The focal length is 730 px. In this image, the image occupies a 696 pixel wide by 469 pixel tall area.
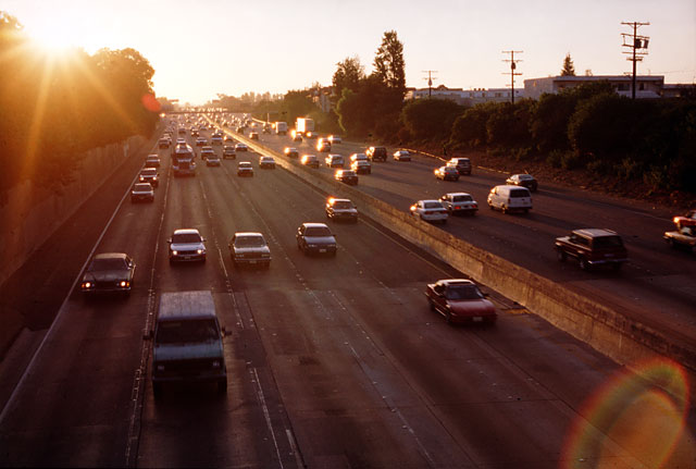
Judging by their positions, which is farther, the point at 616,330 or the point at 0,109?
the point at 0,109

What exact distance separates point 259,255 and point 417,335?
12.7 m

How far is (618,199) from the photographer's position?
2253 inches

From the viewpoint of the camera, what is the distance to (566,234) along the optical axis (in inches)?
1620

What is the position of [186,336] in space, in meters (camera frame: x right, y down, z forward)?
(-3.98, 2.52, 17.94)

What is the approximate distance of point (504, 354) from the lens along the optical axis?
71.9 ft

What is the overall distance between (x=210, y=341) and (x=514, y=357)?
9182 mm

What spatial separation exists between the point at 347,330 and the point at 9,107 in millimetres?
19388

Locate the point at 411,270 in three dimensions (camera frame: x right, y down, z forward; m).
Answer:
(3.05, 1.72, 34.81)

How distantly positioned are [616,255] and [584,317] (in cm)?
946

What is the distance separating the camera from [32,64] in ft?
135

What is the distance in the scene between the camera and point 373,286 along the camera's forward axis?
31547mm

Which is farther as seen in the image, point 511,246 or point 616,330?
point 511,246

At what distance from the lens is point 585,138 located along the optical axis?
71.6 metres

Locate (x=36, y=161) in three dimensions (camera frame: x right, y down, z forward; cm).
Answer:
(-1657, -388, 3869)

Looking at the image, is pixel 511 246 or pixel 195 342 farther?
pixel 511 246

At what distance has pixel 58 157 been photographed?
4056cm

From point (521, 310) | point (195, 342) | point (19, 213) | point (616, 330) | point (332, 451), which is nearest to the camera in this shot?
point (332, 451)

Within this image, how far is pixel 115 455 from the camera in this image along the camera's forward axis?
14539 mm

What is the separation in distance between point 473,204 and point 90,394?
3484cm

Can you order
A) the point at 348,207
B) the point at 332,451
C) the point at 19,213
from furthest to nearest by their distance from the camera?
the point at 348,207, the point at 19,213, the point at 332,451

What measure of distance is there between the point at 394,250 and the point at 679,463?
25.5 m

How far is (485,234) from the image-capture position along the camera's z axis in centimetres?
4191
